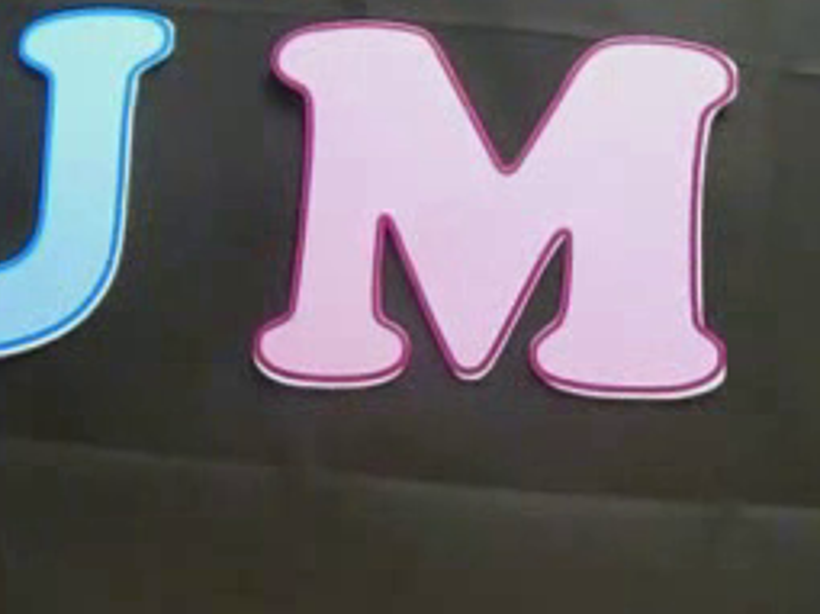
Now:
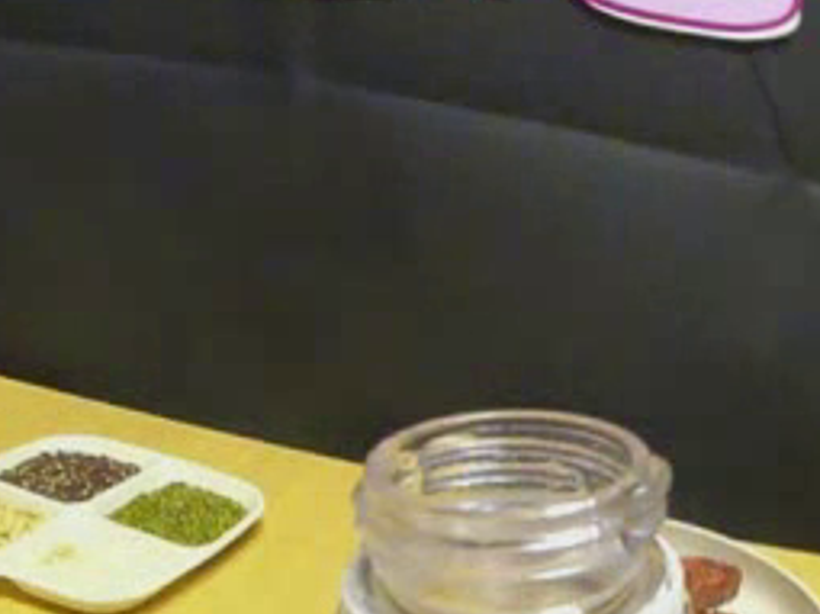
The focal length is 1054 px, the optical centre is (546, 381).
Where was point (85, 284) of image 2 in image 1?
out of view
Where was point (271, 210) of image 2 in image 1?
[295, 575]
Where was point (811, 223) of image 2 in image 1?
[752, 535]
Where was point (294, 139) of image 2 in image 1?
[307, 514]
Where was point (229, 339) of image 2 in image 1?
out of view
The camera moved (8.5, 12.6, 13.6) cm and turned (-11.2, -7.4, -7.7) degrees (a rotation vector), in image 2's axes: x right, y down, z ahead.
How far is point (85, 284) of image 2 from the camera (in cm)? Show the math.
In image 1: out of view, so can't triangulate
Depth by eye ≈ 71.1 cm
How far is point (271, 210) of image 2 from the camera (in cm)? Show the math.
In image 1: (295, 575)
Lens distortion: too large to triangulate
Depth by eye ≈ 68.3 cm
